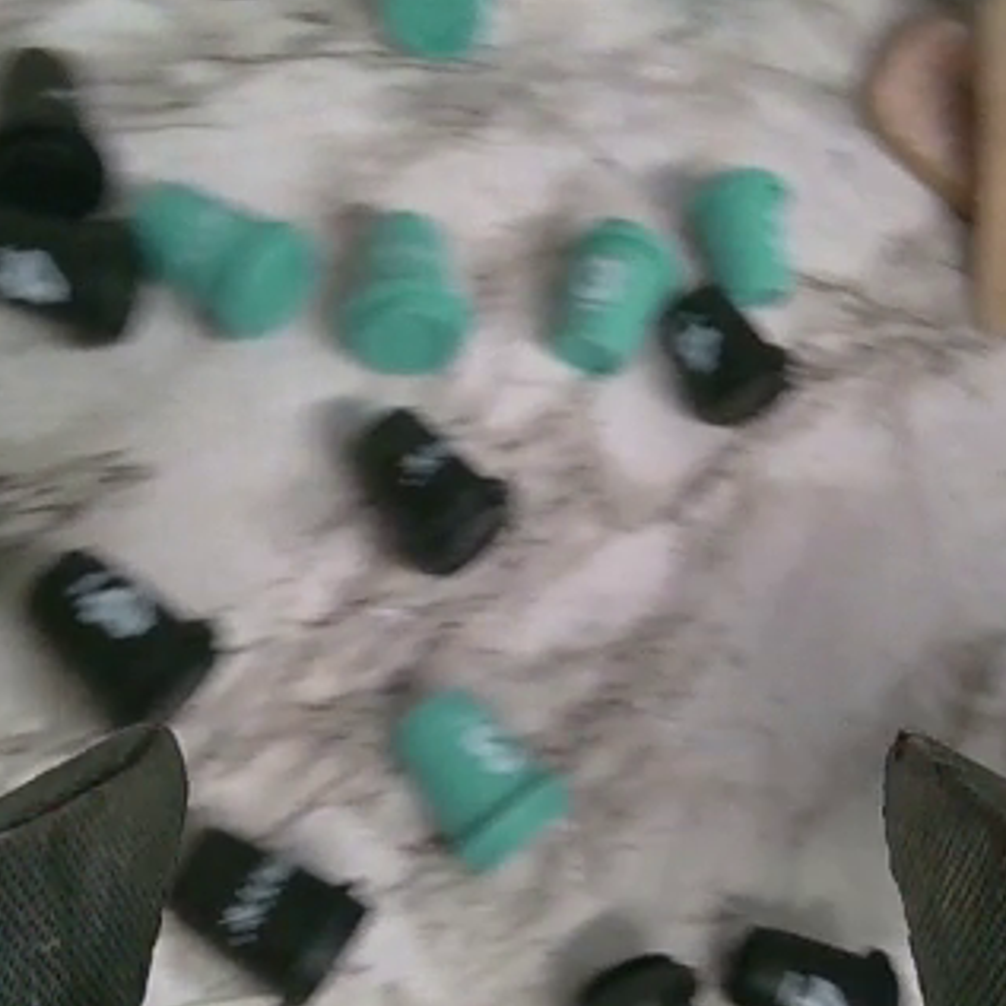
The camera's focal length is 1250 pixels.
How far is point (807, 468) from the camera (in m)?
0.437
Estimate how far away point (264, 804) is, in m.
0.317
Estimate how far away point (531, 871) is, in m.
0.342
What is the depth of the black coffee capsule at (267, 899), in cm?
27.0
